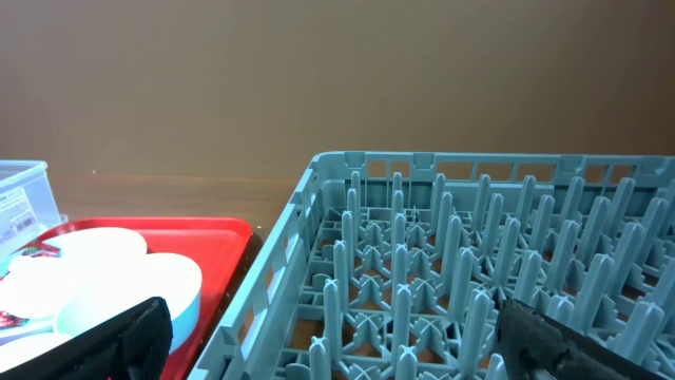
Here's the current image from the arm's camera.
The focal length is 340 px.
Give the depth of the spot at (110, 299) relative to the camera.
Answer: 0.334 m
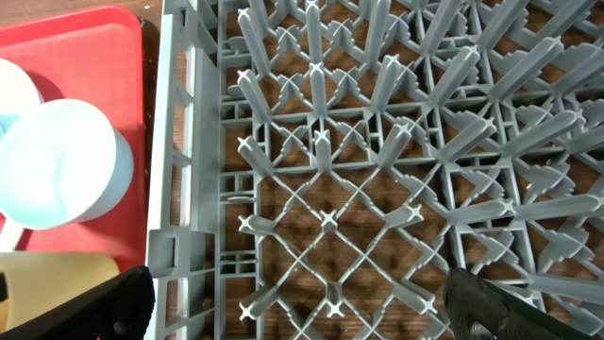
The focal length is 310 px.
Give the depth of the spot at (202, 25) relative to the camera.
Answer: 0.282 m
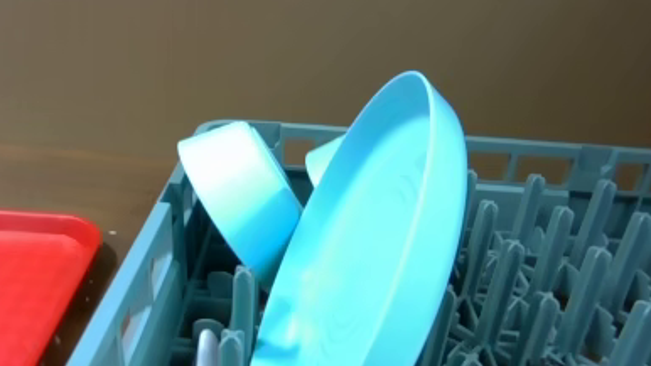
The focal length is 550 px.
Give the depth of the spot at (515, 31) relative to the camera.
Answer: 0.579 m
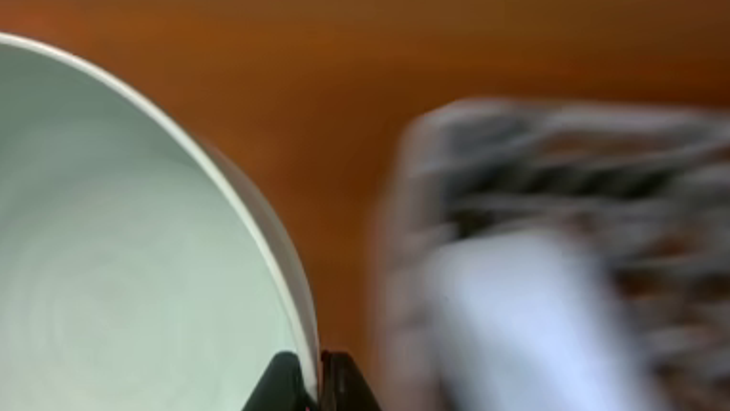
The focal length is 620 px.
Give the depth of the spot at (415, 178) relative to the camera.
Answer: 0.331 m
